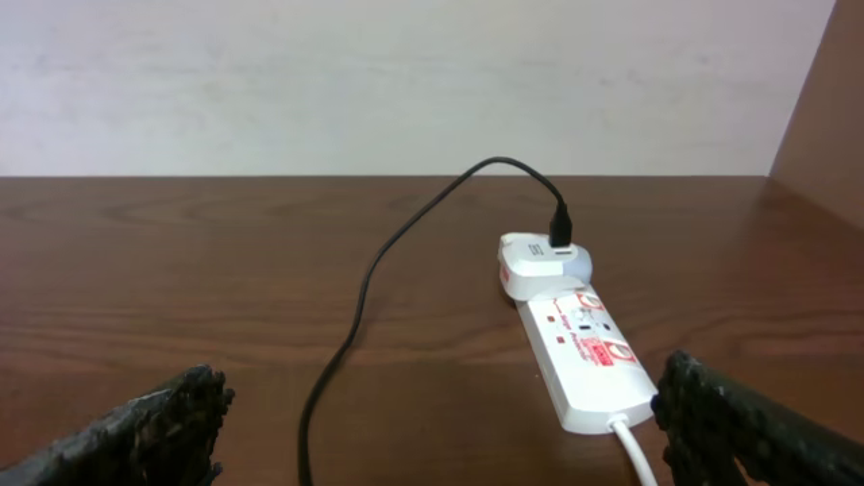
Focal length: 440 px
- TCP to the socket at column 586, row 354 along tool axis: 16.5 centimeters
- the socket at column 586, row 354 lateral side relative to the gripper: right
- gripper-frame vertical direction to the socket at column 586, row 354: down
